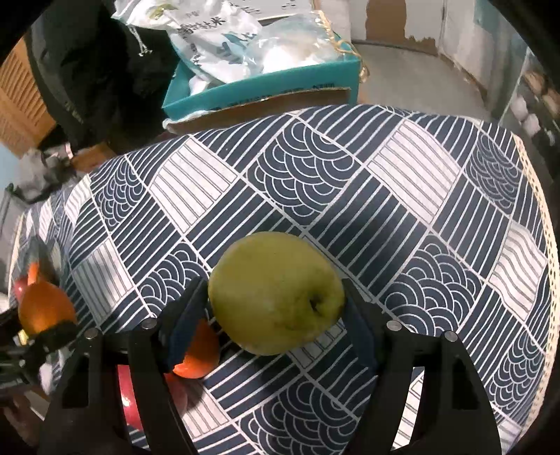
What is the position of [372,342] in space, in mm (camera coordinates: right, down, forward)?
(38, 44, 67)

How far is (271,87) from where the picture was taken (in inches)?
11.66

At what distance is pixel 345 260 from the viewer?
0.147 m

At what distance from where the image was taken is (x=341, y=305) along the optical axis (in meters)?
0.100

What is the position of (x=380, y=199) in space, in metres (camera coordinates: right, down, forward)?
(0.085, -0.021, 0.151)

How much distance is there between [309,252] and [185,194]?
13.9 cm

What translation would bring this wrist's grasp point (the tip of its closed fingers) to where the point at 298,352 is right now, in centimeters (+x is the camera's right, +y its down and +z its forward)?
(1.8, 5.1, 0.2)

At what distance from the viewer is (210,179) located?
188mm

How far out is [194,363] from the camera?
11.1 centimetres

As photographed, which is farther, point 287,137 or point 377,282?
point 287,137

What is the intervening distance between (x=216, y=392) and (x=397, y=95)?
3.575 feet

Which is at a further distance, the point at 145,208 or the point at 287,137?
the point at 145,208

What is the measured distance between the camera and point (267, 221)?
0.560 ft

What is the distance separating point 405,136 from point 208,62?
374mm

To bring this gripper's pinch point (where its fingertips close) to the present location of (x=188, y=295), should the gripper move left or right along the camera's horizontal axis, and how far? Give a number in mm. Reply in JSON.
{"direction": "left", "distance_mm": 41}

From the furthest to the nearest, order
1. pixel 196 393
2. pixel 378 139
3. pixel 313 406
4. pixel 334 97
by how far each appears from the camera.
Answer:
pixel 334 97
pixel 378 139
pixel 196 393
pixel 313 406

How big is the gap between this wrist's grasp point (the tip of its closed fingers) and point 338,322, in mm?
55

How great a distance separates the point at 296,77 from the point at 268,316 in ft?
1.104

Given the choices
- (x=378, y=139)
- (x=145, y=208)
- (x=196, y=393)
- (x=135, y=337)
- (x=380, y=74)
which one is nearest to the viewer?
(x=135, y=337)

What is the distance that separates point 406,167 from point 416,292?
0.330 feet

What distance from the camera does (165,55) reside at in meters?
0.331

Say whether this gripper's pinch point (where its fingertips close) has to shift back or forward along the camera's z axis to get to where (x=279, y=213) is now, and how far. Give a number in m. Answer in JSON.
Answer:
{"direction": "forward", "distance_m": 0.041}

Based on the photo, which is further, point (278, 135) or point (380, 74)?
point (380, 74)

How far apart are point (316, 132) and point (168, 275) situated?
0.180 m

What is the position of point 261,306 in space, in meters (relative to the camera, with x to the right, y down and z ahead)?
(-0.004, 0.036, 0.093)

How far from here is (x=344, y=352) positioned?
124mm

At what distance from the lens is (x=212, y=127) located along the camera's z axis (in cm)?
36.1
